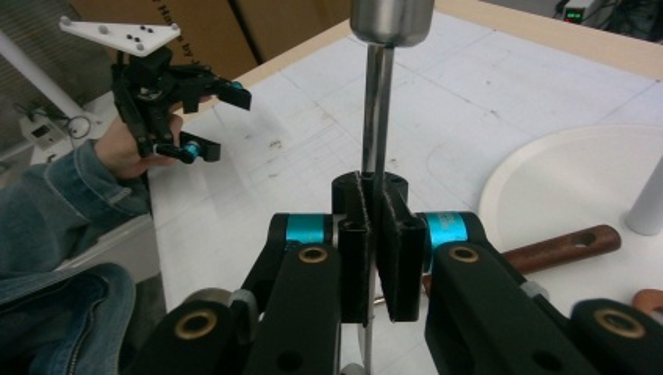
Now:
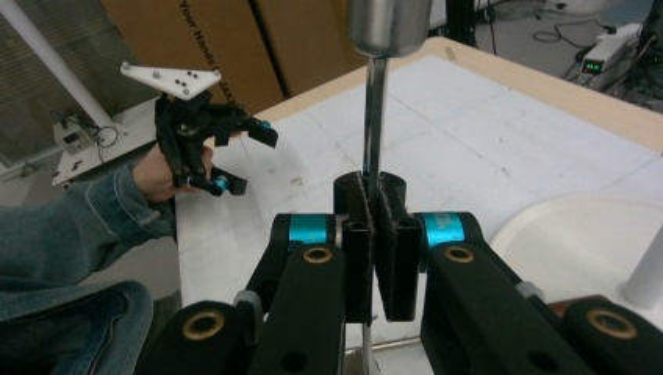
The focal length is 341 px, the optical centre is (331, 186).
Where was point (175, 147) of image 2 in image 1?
[136, 113]
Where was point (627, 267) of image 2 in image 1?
[629, 196]
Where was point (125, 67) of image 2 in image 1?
[65, 23]
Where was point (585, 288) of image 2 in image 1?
[587, 221]
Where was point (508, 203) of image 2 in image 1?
[500, 145]
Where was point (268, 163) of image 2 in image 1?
[244, 129]
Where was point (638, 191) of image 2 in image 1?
[635, 119]
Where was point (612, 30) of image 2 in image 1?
out of view
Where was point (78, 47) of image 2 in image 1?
[35, 33]
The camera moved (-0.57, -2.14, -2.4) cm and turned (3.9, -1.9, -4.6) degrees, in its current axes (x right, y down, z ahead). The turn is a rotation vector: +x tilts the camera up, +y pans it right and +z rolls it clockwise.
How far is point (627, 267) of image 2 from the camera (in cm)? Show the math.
Match in image 1: (629, 196)
Lens distortion: small
With the camera's turn undone = (629, 196) rotated by (-3.9, 1.9, 4.6) degrees = (649, 245)
Shift in x = 649 − 627 = 22 px
Pixels from centre = 649 − 331 = 318 px
Depth = (focal length × move right − pixels from centre × move ahead) / shift = (341 × (-0.57) − 318 × (-2.4)) / 22 = (-194.37 − (-763.2)) / 22 = 568.83 / 22 = 25.9 cm
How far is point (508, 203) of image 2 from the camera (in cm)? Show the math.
Match in image 1: (500, 145)
Lens distortion: small
With the camera's turn undone = (500, 145) rotated by (-3.9, 1.9, 4.6) degrees = (515, 182)
Shift in y = 182 − 203 = -21 px
Pixels from centre = 182 − 186 = -4 px
Depth = (focal length × move down − pixels from centre × move ahead) / shift = (341 × (-2.14) − (-4) × (-2.4)) / (-21) = (-729.74 − 9.6) / (-21) = -739.34 / (-21) = 35.2 cm
